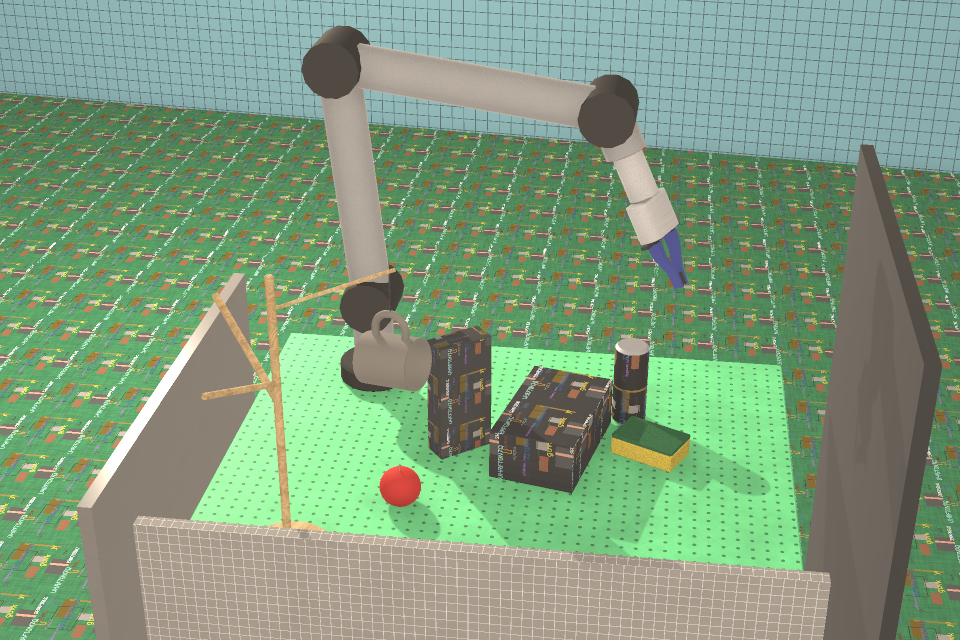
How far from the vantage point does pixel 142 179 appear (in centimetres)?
487.2

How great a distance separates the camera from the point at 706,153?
5.109 m

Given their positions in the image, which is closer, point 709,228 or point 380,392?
point 380,392

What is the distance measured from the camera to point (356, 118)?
7.139 ft

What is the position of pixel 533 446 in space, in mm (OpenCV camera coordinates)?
(78, 184, 2083)

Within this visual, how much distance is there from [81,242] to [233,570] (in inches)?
109.06

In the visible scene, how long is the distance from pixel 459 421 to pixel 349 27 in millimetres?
621

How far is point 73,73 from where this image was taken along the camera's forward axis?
5.578m

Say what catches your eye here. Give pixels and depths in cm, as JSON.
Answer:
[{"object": "can", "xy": [630, 379], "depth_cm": 222.1}]

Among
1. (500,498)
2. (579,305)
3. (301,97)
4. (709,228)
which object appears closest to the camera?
(500,498)

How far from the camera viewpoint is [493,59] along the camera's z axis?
515.1 cm

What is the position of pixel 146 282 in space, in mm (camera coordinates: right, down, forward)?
(-966, -109, 4155)

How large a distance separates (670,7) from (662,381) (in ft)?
9.212

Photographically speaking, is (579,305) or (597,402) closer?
(597,402)

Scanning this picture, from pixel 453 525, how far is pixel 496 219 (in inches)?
103.26

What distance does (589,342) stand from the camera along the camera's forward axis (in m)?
3.834

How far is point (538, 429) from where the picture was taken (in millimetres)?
2103

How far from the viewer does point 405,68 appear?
213.5 centimetres
